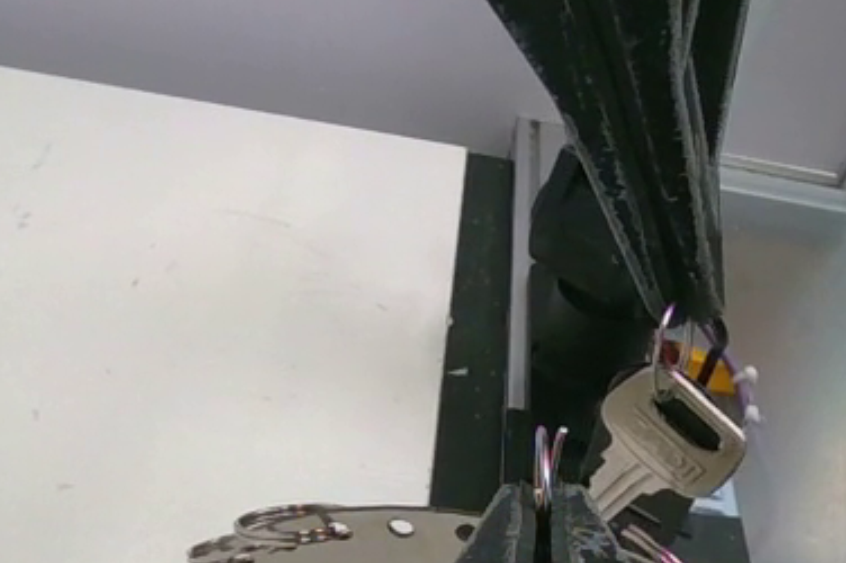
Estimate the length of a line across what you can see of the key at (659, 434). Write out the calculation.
True size ~ 2.4 cm
Edges: (643, 367), (673, 490)
Size in the image = sqrt((673 - 643)**2 + (490 - 367)**2) = 127 px
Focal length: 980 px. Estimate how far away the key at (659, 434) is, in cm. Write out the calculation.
Distance = focal length * true size / size in the image = 980 * 2.4 / 127 = 18.5 cm
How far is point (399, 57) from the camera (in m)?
0.747
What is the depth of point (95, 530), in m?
0.427
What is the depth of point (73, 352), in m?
0.501
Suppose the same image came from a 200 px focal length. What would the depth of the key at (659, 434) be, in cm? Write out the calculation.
Distance = focal length * true size / size in the image = 200 * 2.4 / 127 = 3.8 cm
